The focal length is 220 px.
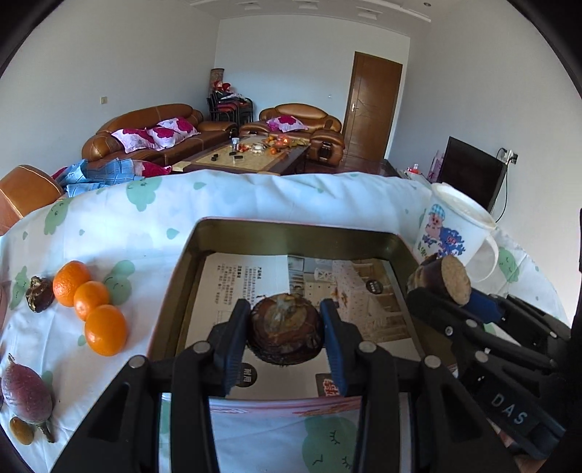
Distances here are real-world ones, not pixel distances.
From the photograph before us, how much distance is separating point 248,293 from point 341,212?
0.14 meters

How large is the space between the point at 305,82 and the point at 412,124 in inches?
77.97

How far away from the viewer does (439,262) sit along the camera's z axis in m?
0.11

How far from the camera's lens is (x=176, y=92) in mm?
2530

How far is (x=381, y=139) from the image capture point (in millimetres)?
3557

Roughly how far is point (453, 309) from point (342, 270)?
0.14 m

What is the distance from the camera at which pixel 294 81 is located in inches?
124.39

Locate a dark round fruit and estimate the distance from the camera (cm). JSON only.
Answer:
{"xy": [284, 335], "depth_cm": 9.7}

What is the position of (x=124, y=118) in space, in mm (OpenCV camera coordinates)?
(-1812, -1473, 1701)

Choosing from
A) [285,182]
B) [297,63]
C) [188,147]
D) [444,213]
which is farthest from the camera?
[297,63]

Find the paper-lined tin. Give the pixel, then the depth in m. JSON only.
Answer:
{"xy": [291, 227], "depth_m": 0.199}

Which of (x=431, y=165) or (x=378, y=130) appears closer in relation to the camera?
(x=431, y=165)

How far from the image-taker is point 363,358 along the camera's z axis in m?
0.07

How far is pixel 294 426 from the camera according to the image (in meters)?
0.11

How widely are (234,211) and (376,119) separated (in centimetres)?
429.8

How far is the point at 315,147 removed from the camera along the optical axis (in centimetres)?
285.9

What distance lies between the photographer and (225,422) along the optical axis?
0.342ft

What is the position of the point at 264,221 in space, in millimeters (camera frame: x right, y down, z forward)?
(-17, -24, 193)

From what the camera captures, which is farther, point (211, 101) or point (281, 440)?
point (211, 101)
